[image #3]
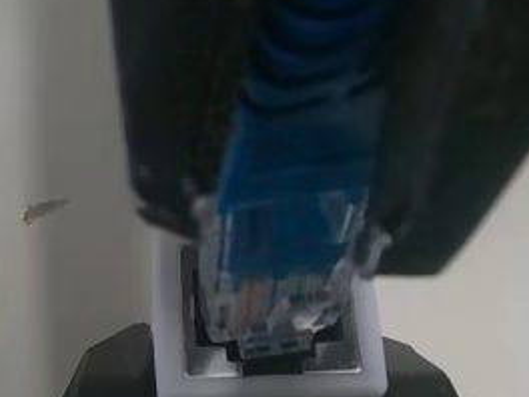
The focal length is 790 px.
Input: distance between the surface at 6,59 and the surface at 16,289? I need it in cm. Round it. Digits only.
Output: 4
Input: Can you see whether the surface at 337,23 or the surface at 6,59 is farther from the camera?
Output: surface at 6,59
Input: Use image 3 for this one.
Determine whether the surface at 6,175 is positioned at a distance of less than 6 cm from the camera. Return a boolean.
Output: false
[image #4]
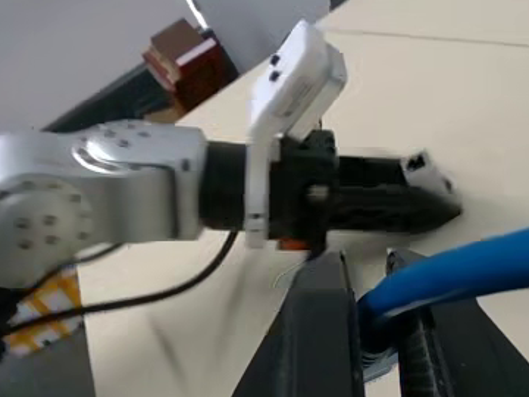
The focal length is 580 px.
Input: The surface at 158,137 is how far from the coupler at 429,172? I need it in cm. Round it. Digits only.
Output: 14
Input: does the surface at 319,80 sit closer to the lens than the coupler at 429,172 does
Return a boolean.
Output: true
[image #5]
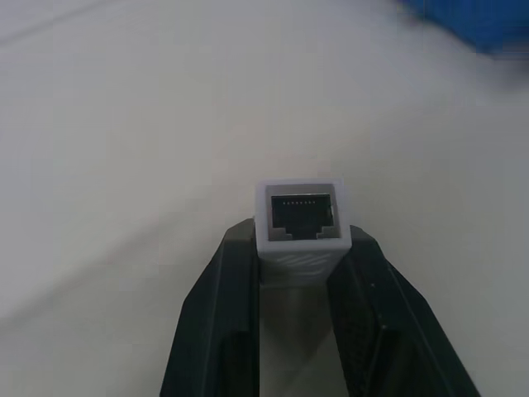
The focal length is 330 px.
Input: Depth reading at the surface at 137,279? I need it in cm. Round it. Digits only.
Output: 9
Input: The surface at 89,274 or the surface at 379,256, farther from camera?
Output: surface at 89,274
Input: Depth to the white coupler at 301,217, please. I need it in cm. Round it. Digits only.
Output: 7
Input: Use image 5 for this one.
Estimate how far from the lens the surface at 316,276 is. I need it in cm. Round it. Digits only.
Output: 9
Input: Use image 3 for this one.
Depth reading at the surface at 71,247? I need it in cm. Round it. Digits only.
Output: 11
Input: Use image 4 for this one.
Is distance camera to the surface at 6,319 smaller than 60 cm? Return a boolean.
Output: true
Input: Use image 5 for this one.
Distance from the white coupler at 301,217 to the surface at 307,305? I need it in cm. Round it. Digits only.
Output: 3
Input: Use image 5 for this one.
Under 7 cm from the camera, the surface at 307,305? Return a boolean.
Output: false
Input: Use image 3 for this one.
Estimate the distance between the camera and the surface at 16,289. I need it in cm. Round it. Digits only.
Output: 10
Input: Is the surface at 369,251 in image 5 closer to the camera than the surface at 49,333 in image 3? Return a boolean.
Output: true
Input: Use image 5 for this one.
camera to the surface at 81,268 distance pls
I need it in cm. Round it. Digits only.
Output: 10
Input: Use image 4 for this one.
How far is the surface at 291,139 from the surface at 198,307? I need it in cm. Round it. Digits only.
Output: 14
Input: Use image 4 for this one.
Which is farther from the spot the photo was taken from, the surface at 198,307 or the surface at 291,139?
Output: surface at 198,307
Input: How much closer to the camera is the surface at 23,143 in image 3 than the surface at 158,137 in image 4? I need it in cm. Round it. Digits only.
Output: 18
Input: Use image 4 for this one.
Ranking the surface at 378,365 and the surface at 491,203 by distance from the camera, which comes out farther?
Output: surface at 491,203
